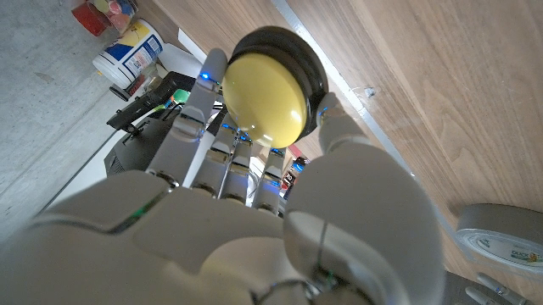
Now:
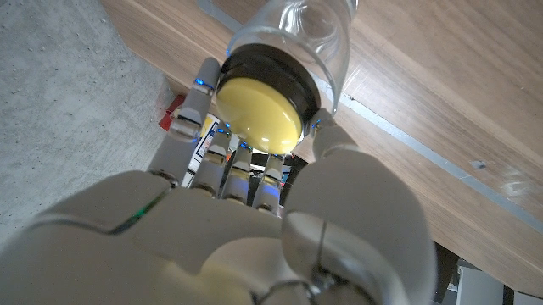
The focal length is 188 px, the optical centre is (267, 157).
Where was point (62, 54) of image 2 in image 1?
out of view
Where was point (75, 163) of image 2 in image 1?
out of view
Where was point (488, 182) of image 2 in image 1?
[375, 115]
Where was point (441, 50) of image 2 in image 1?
out of view
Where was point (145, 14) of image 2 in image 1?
out of view
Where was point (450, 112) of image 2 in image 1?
[354, 20]
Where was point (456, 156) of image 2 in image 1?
[356, 82]
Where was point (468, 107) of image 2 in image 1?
[366, 13]
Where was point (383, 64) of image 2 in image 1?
out of view
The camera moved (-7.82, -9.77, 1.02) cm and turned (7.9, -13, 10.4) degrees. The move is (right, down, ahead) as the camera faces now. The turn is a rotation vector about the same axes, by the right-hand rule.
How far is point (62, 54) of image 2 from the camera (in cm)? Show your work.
Same point in image 1: out of view, so can't triangulate
Depth ≈ 34.1 cm
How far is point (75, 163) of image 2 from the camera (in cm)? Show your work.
Same point in image 1: out of view, so can't triangulate
Depth ≈ 48.8 cm
